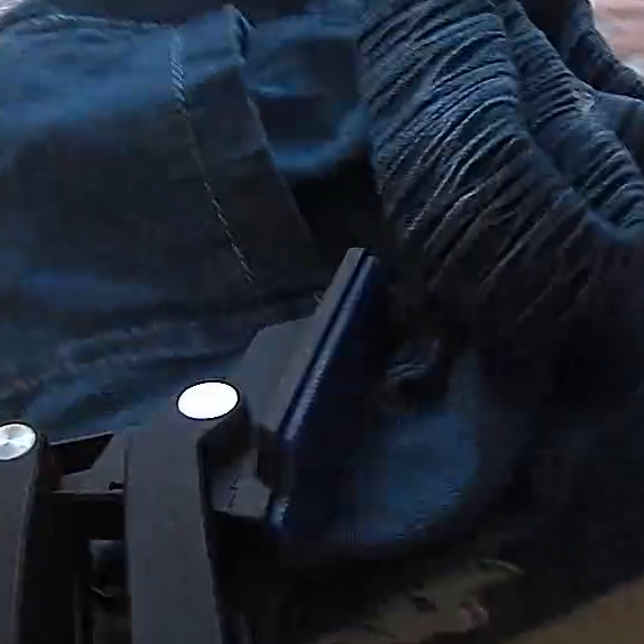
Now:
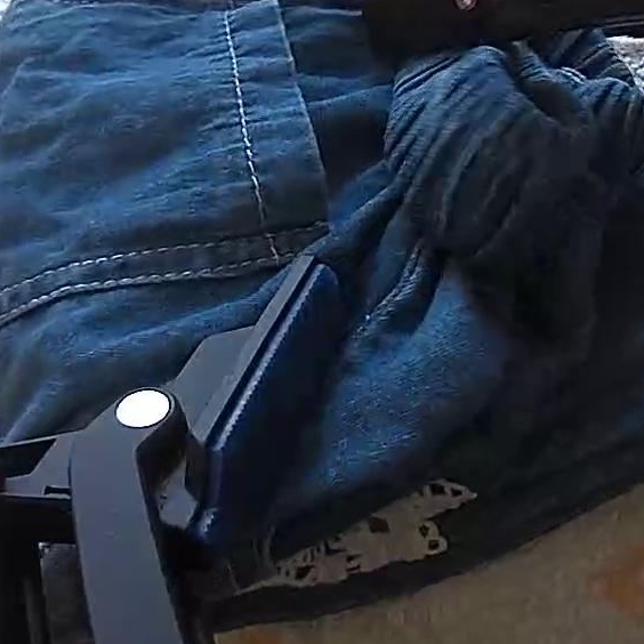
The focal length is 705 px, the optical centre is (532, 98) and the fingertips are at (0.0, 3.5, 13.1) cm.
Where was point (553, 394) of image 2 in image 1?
[592, 462]
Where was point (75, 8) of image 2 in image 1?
[59, 37]
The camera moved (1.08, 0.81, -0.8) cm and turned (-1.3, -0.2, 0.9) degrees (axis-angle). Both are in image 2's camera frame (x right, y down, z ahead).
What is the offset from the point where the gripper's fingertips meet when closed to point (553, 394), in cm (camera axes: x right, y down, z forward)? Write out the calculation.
Same point in image 1: (592, 462)
Lens distortion: too large to triangulate
Depth ≈ 12.7 cm
Right of the camera ≈ 0.4 cm
Down from the camera ≈ 5.7 cm
From the fingertips = (right, down, depth) - fingertips = (0.4, 5.7, 12.7) - (0.0, 3.5, 13.1) = (0.4, 2.2, -0.4) cm
Would closing now pinch that exact spot? no
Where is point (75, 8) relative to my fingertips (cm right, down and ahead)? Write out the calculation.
Same point in image 1: (59, 37)
Lens distortion: too large to triangulate
Depth ≈ 15.3 cm
Right of the camera ≈ -11.8 cm
Down from the camera ≈ -2.3 cm
From the fingertips = (right, down, depth) - fingertips = (-11.8, -2.3, 15.3) - (0.0, 3.5, 13.1) = (-11.8, -5.8, 2.2) cm
Would closing now pinch that exact spot? no
